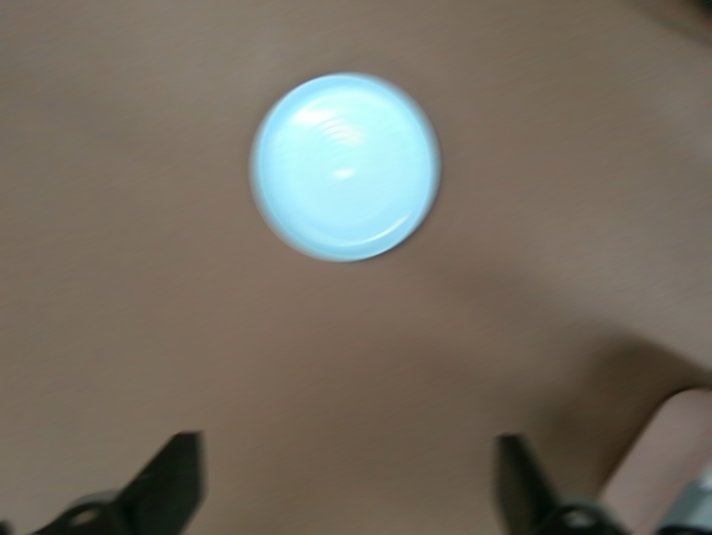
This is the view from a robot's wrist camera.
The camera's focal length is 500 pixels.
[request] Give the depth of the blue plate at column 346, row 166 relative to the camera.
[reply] 52.0 cm
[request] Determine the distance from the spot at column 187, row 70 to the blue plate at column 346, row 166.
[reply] 19.2 cm
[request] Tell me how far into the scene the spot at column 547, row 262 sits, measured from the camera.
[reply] 52.4 cm
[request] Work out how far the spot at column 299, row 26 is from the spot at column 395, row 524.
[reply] 56.6 cm
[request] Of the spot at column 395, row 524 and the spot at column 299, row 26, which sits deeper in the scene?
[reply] the spot at column 395, row 524
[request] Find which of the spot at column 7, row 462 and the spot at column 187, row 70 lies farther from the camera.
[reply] the spot at column 7, row 462
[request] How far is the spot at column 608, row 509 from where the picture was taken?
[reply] 51.7 cm
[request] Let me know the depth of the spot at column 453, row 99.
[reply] 50.6 cm
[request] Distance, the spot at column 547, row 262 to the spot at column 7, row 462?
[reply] 67.9 cm
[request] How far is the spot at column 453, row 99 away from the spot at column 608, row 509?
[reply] 46.5 cm
